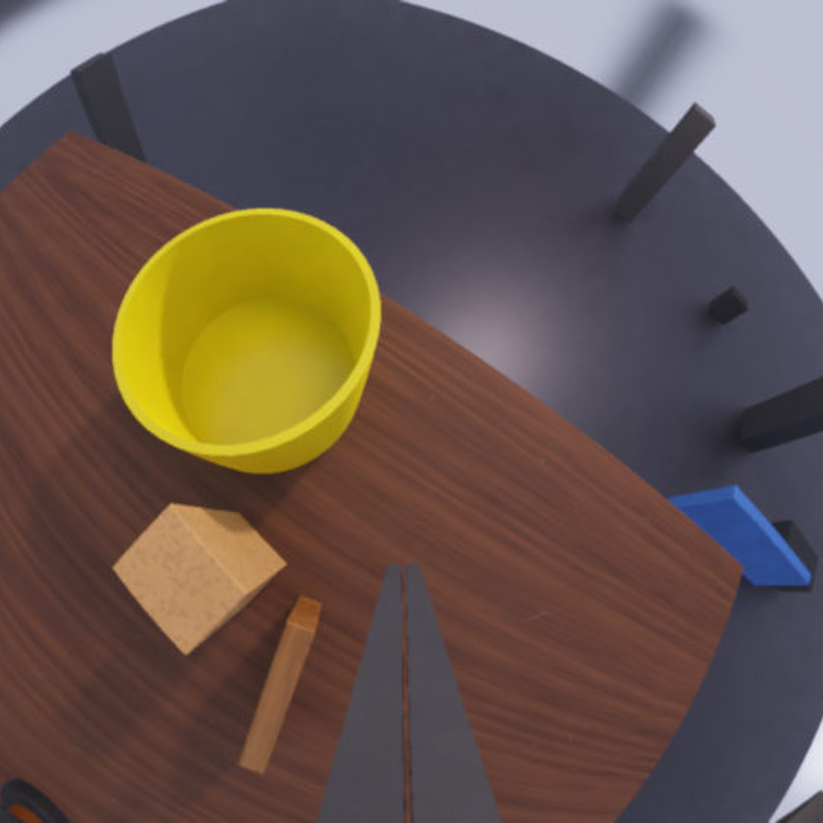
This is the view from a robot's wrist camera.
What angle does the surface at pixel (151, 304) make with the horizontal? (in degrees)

88°.

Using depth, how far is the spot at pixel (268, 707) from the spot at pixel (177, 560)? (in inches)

3.4in.

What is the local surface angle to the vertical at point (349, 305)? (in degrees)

3°.

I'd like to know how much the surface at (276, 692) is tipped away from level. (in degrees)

0°.

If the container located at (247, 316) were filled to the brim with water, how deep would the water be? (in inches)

3.1in.

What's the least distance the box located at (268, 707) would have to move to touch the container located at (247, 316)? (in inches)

2.9in.

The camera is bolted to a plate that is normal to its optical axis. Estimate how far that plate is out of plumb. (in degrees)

70°.

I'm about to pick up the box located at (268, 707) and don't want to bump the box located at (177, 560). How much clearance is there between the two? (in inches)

0.7in.

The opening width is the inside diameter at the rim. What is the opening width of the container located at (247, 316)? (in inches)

4.9in.

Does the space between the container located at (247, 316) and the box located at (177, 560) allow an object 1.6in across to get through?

No.

